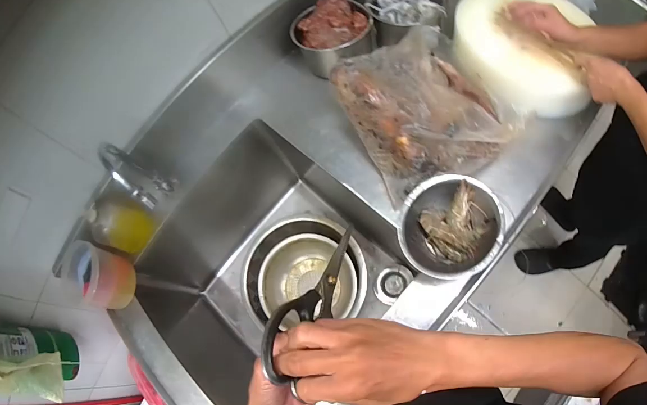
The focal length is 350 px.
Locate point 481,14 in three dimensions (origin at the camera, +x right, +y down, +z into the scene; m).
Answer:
(0.316, -0.423, 0.611)

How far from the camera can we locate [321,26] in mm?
664

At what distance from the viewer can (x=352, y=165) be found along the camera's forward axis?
67.1cm

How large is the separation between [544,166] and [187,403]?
869 millimetres

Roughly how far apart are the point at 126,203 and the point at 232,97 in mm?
347

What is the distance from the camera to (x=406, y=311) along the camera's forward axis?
553mm

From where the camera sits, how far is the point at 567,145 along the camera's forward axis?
615mm

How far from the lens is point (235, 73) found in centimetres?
81.0

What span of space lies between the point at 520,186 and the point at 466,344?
1.427ft

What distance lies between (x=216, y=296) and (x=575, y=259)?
1290 millimetres

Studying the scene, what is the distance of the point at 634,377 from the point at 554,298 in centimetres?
109.6

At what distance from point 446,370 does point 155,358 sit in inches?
24.47

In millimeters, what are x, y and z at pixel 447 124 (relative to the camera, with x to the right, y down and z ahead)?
(184, -122, 495)

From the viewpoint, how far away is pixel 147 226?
70.4cm

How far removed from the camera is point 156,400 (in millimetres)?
790

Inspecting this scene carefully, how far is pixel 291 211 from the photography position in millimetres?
1005

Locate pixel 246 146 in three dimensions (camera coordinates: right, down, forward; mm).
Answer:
(-249, -181, 1085)

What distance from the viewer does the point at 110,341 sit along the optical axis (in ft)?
2.88
